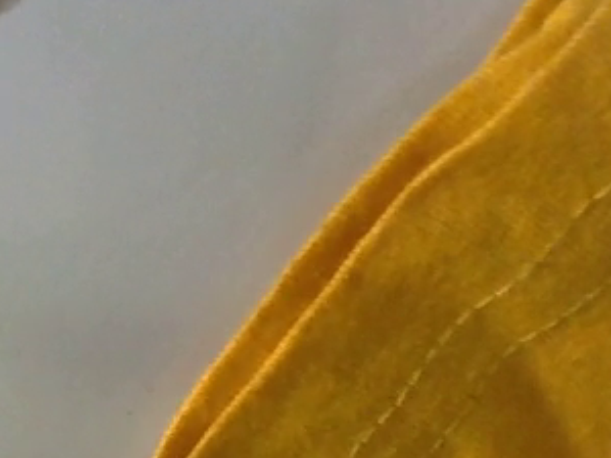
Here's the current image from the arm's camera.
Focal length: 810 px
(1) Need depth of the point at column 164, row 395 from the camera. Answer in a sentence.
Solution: I'd estimate 0.085 m.
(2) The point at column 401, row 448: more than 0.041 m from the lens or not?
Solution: yes
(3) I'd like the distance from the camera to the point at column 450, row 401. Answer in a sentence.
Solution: I'd say 0.079 m.
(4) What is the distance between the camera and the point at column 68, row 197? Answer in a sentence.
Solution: Its depth is about 0.079 m.
